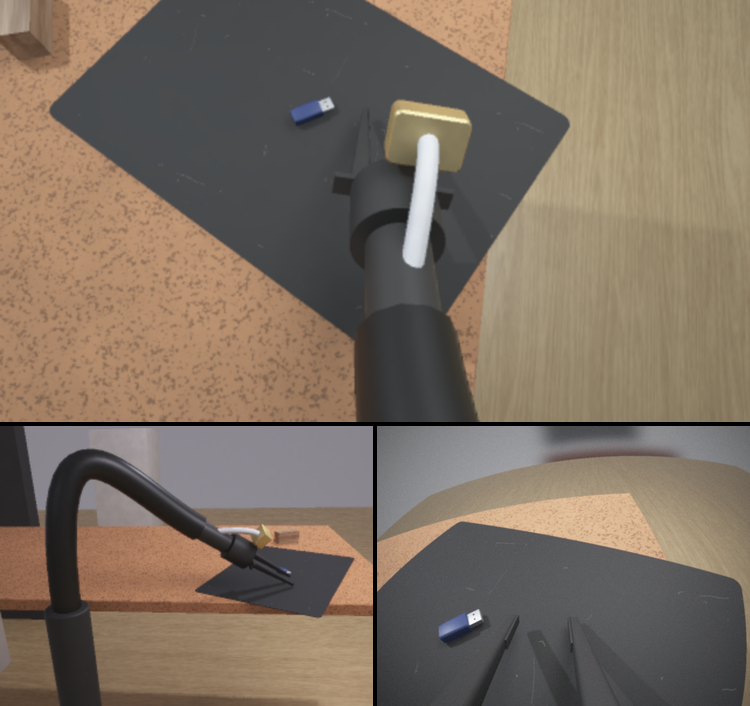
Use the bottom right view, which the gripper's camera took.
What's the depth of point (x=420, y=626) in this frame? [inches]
5.8
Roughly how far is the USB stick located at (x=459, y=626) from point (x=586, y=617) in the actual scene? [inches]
3.9
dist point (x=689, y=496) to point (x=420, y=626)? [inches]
97.3
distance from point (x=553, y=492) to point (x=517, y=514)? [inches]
85.4
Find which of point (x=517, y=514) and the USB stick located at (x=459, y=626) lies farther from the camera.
point (x=517, y=514)
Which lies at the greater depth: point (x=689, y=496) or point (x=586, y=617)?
point (x=689, y=496)
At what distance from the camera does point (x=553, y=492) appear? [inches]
90.3
